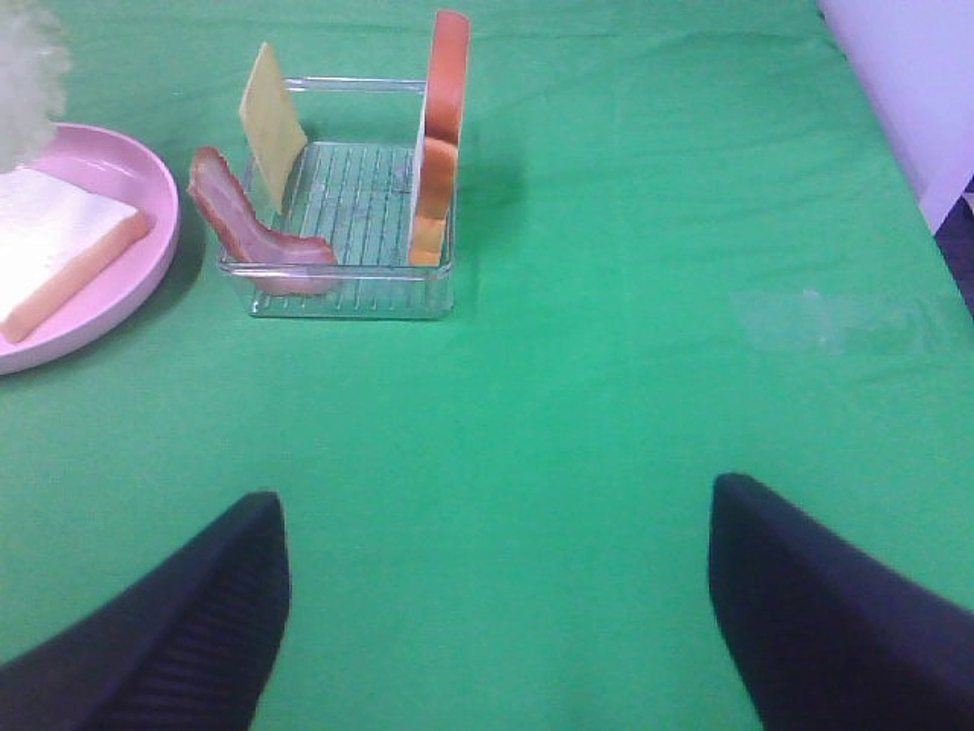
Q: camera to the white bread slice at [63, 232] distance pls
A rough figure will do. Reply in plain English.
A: Around 47 centimetres.
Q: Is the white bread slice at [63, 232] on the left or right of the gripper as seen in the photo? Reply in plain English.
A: Left, that's it.
